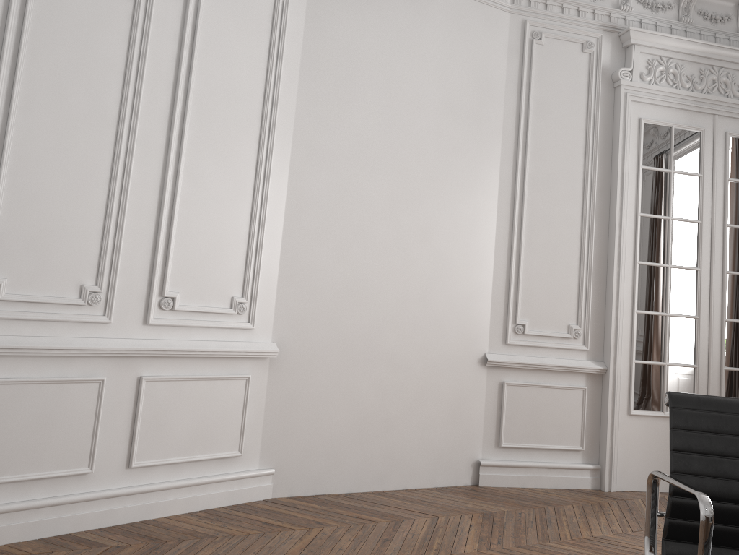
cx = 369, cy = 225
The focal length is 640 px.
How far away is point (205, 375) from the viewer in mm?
3172

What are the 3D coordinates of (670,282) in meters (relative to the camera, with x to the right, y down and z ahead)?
(2.07, 0.39, 4.40)

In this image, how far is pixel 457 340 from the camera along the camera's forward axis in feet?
13.2

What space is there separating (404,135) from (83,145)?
1870 mm

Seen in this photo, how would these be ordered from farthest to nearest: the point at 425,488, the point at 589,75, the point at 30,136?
1. the point at 589,75
2. the point at 425,488
3. the point at 30,136

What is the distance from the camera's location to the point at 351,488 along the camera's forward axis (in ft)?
11.9

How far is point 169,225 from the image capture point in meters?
3.08

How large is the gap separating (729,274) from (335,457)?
9.97ft

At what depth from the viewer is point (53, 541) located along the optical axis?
103 inches

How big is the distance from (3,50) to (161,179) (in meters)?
0.83

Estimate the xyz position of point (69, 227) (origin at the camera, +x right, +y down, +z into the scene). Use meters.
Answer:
(-1.30, 0.01, 2.76)

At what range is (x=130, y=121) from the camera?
2957 millimetres

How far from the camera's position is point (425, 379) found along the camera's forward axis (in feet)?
12.8

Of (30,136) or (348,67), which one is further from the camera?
(348,67)

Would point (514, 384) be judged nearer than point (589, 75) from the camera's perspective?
Yes

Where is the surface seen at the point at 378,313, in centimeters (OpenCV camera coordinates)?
(5, 52, 377)

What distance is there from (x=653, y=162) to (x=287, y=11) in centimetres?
271

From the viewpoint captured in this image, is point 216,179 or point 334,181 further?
point 334,181

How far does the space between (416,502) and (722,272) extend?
270cm

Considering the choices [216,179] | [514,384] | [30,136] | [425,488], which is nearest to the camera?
[30,136]

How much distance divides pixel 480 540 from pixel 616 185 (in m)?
2.49

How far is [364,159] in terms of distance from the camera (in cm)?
380

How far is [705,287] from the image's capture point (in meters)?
4.45
